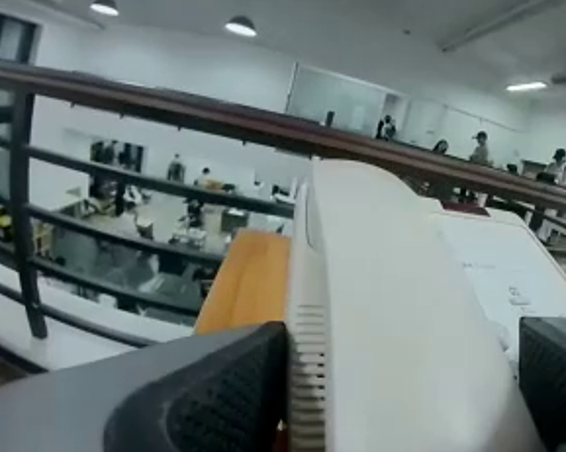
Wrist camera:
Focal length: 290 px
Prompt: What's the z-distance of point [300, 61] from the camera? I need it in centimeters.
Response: about 574.3 cm

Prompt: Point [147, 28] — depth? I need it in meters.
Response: about 5.613 m

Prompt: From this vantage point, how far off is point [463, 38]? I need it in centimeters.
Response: about 408.2 cm

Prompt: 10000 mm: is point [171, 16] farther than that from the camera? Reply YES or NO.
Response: NO

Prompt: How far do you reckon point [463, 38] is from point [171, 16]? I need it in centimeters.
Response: about 587.8 cm

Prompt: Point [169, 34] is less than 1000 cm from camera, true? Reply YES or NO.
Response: YES

